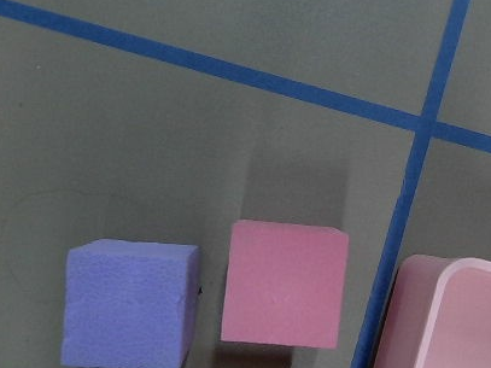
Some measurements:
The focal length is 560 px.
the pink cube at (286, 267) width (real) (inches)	2
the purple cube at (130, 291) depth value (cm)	28
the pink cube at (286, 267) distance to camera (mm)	282
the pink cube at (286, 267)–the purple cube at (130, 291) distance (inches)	3
